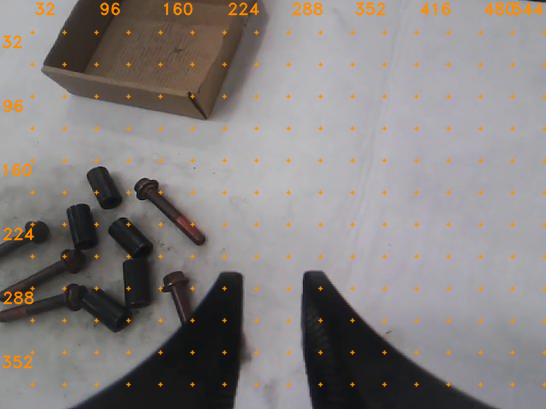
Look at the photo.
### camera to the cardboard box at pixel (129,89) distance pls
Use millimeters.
It's about 359 mm away.

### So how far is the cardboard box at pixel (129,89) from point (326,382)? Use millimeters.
Just about 327 mm.

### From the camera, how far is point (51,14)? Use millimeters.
Point (51,14) sits about 462 mm away.

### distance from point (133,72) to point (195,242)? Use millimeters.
The distance is about 189 mm.

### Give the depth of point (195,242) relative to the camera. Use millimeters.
I'd estimate 320 mm.

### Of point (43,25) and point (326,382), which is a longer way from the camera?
That's point (43,25).

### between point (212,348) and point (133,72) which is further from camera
I'd go with point (133,72).

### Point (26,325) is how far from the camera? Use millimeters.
327 mm from the camera.

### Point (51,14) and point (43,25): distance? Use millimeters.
Looks like 16 mm.

